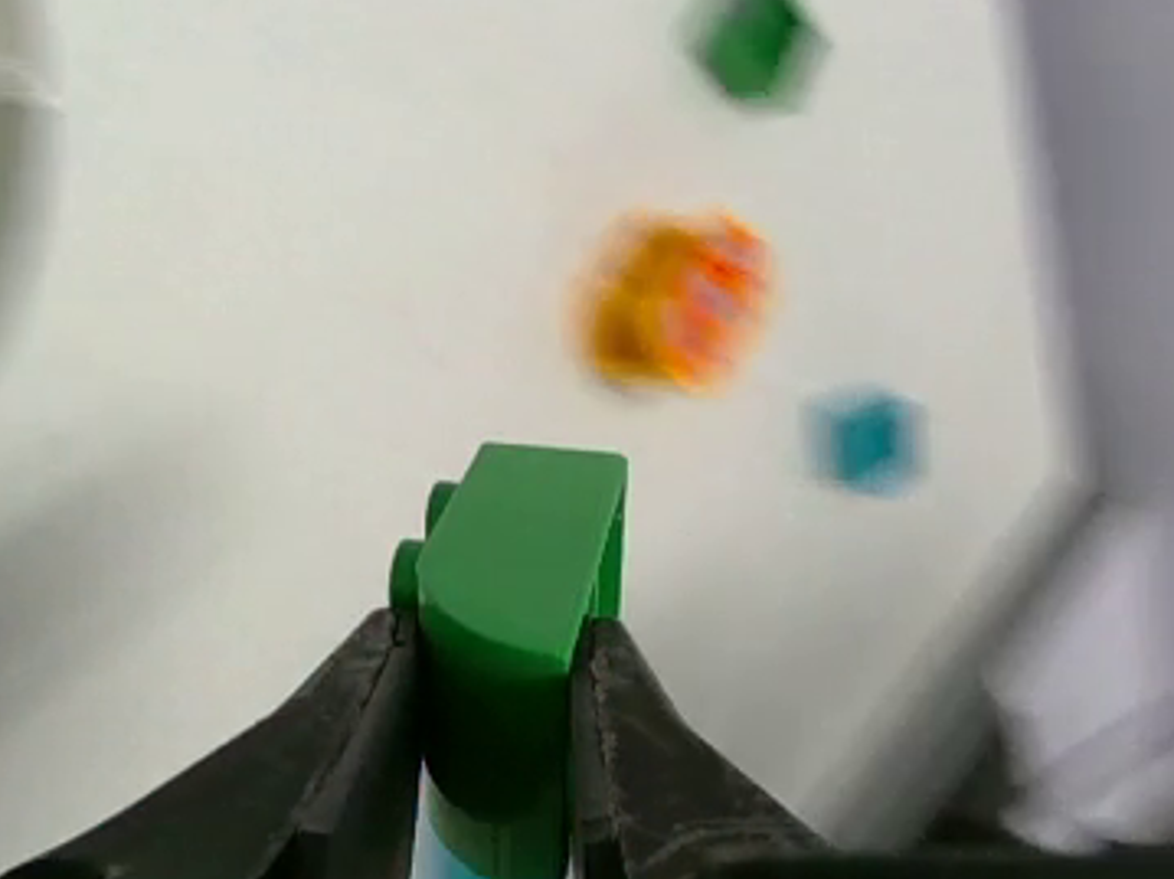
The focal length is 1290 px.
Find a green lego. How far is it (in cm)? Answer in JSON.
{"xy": [521, 557], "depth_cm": 13.6}
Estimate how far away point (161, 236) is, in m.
0.303
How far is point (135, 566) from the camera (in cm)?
30.7
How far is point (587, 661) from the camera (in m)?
0.125
